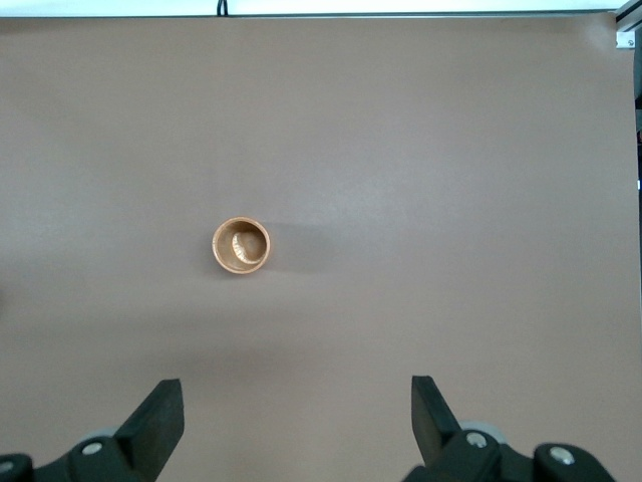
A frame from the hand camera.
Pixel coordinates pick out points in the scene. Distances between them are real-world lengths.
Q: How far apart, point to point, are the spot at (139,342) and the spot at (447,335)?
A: 53.9 cm
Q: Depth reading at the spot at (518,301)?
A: 69.5 cm
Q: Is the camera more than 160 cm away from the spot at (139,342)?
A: no
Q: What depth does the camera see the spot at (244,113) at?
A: 67.1 cm
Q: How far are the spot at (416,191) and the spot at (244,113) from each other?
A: 33.0 cm
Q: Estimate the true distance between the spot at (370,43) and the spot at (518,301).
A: 52.9 cm
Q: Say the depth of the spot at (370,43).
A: 67.9 cm
